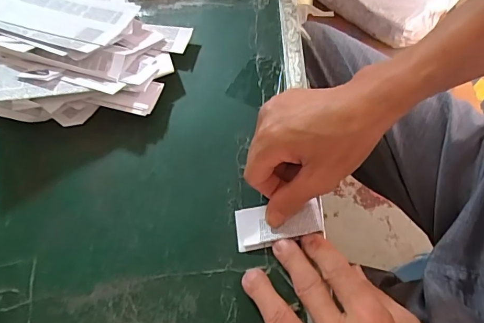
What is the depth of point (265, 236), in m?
0.331
